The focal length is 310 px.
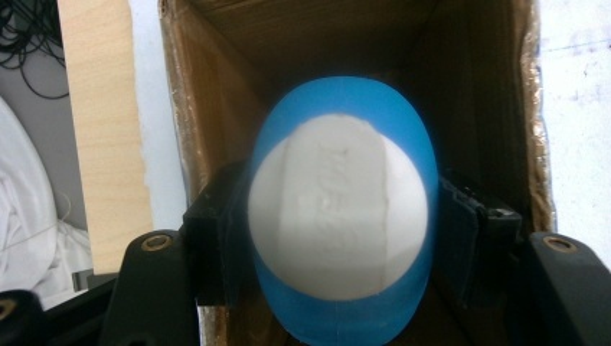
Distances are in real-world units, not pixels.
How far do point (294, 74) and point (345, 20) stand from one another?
61 millimetres

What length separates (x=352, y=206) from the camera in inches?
2.77

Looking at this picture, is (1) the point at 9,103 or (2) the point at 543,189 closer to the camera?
(2) the point at 543,189

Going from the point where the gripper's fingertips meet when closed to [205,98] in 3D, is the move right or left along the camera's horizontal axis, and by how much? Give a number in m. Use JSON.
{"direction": "left", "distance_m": 0.043}

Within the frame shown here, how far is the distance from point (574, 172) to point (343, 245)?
244 millimetres

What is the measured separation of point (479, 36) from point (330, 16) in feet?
0.182

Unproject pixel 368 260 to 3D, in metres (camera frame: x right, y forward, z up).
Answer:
(0.014, 0.071, -0.020)

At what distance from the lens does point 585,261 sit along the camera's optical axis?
0.062m

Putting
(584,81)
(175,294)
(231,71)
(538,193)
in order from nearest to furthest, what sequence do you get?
(175,294) < (538,193) < (231,71) < (584,81)

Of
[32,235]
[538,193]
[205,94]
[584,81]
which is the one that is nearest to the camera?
[538,193]

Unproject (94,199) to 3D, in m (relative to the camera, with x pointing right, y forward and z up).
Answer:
(-0.204, 0.299, -0.025)

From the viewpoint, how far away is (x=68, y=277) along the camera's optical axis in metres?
0.963

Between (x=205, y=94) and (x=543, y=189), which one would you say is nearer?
(x=543, y=189)

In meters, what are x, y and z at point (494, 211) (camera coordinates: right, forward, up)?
(0.043, 0.070, -0.009)

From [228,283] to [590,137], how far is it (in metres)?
0.274

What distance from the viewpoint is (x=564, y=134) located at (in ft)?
0.743

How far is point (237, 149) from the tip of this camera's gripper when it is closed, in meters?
0.046

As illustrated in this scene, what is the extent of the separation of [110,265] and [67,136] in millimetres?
934

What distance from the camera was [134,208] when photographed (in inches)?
11.43

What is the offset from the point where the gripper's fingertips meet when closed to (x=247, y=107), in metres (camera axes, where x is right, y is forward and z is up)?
(-0.037, 0.034, 0.039)

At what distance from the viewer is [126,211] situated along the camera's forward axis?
11.51 inches

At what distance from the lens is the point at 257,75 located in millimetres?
165

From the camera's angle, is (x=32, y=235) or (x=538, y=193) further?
(x=32, y=235)

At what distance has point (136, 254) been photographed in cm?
6.6

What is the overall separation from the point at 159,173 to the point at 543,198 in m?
0.276

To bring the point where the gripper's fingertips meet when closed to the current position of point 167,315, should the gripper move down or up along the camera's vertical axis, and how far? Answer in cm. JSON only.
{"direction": "down", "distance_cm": 1.6}

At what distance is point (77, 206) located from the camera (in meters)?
0.996
